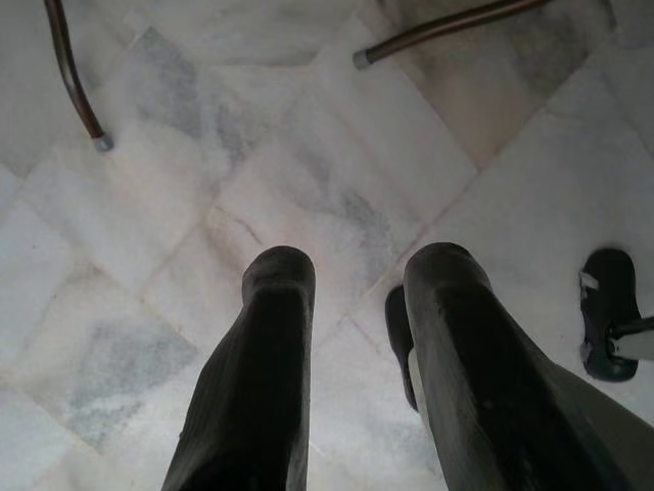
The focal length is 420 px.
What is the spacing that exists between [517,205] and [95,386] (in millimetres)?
705

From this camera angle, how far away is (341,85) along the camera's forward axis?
620 mm

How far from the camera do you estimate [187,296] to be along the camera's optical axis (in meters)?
0.64

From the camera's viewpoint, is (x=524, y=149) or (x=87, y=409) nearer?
(x=524, y=149)

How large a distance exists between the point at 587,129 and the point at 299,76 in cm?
42.6

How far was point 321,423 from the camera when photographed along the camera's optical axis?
630 mm

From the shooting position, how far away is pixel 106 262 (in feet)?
2.14

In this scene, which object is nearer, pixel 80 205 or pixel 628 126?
pixel 628 126

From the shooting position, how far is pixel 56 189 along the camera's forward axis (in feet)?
2.15

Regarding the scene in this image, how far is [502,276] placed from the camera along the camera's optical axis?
0.60 meters

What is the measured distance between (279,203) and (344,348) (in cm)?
23.9

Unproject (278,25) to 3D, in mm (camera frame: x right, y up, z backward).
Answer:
(-75, 331, -628)

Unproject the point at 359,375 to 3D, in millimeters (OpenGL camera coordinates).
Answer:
(46, -198, -623)

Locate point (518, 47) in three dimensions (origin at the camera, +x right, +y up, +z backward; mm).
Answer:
(278, 286, -603)

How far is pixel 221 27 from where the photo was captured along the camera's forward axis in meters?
0.63

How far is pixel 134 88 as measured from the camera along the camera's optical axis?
64.2 centimetres

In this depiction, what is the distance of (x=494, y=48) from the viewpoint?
60.5cm

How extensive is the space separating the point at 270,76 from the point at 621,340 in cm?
61.3

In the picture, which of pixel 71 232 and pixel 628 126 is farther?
pixel 71 232

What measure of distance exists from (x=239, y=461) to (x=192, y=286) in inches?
24.35

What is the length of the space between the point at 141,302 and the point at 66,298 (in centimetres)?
12.4
